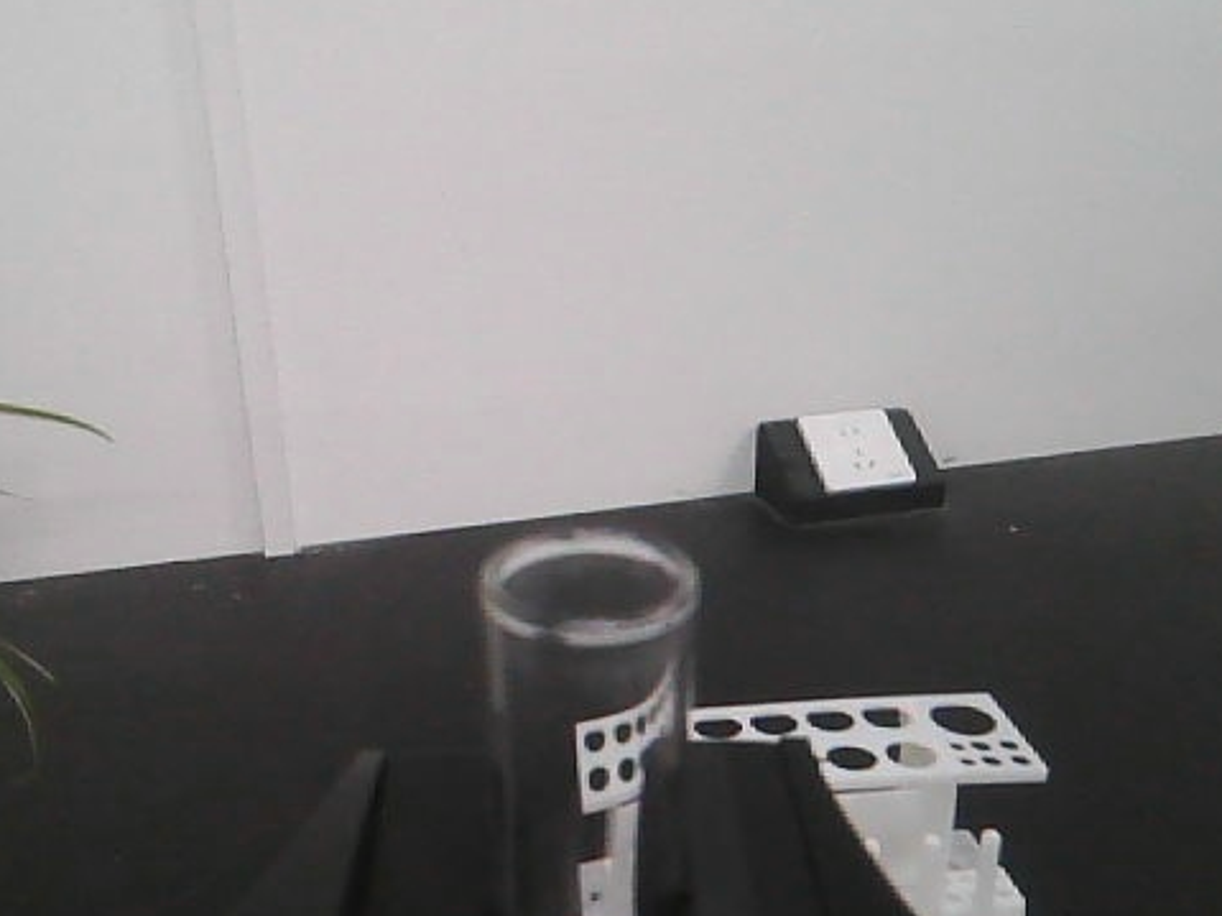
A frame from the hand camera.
(1) What's the span of the wall socket box @ <863, 463> along its longest direction in meters? Roughly is fine. Format: JSON
Solution: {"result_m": 0.15}
